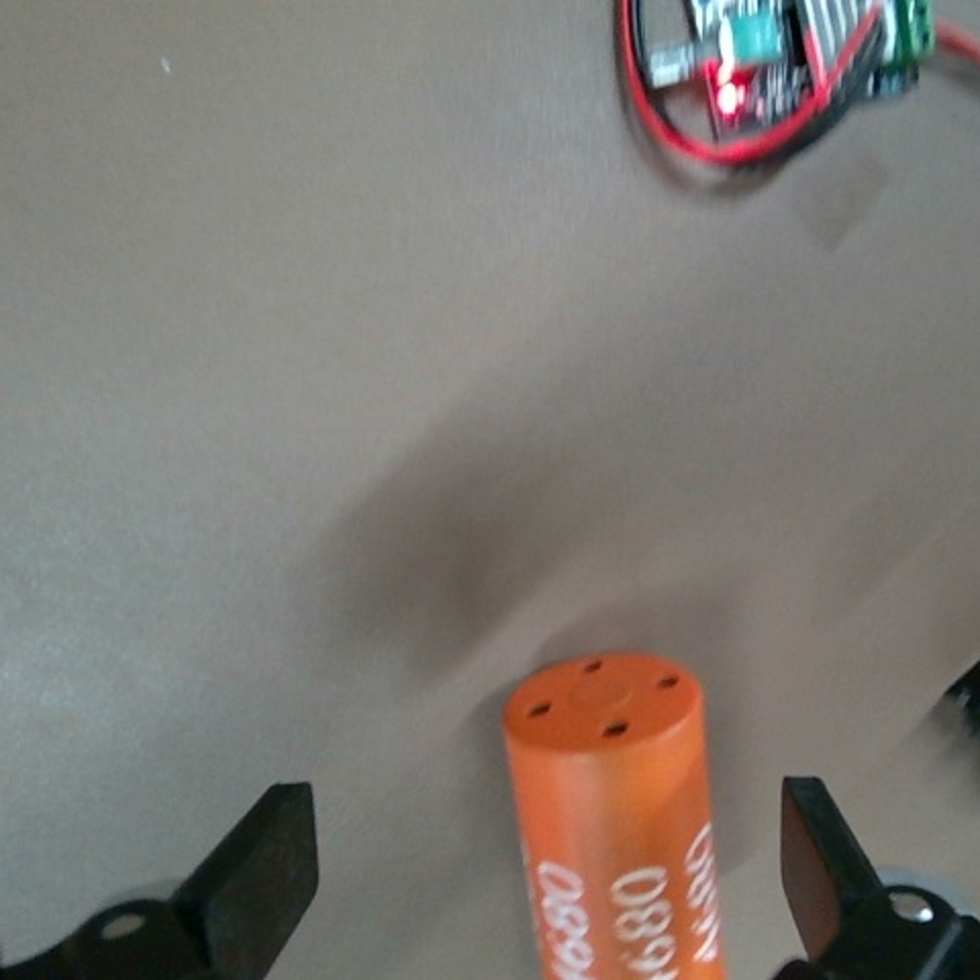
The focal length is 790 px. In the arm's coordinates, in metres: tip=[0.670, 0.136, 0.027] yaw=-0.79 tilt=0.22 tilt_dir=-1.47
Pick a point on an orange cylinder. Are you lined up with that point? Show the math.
Orange cylinder: pixel (607, 815)
Where the gripper would land: (552, 794)
Offset right in the image ≈ 0.011 m
Offset up in the image ≈ -0.004 m
Image right, in the arm's axes = (cos(yaw), sin(yaw)) = (cos(-0.79), sin(-0.79)) = (0.704, -0.710)
Image up, in the arm's axes = (-sin(yaw), cos(yaw)) = (0.710, 0.704)
Move = offset right × image right + offset up × image up = 0.011 × (0.704, -0.710) + (-0.004) × (0.710, 0.704) = (0.005, -0.011) m
Target = tip + move = (0.670, 0.136) + (0.005, -0.011) = (0.675, 0.125) m
Length of the move = √(0.005² + (-0.011)²) = 0.012 m
Lined up (within 0.02 m)? 0.012 < 0.02, so yes
